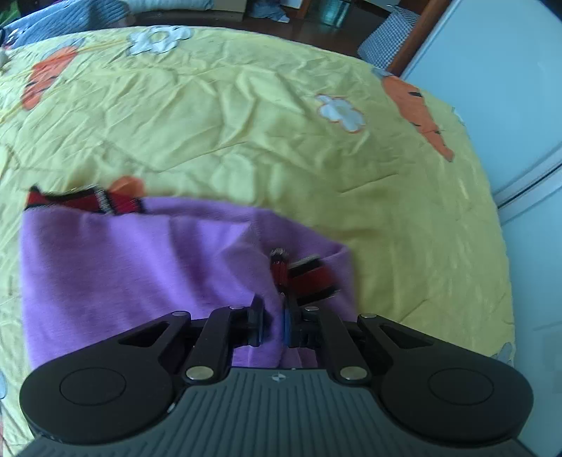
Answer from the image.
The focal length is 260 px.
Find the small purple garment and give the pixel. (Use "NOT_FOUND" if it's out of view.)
(133, 267)
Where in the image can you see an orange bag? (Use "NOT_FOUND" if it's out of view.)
NOT_FOUND
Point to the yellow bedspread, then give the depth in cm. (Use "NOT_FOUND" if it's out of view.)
(245, 123), 24.9 cm
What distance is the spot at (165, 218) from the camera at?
approx. 17.5 cm
